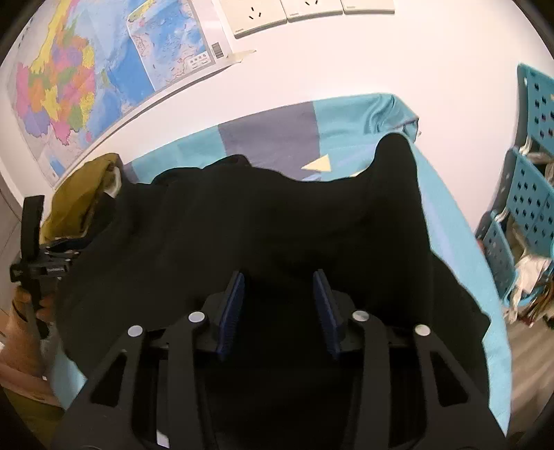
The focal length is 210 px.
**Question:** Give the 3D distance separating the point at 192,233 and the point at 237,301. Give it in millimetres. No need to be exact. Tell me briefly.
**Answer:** 76mm or so.

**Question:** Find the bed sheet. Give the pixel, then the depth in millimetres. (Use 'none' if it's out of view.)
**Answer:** 449,221, 132mm

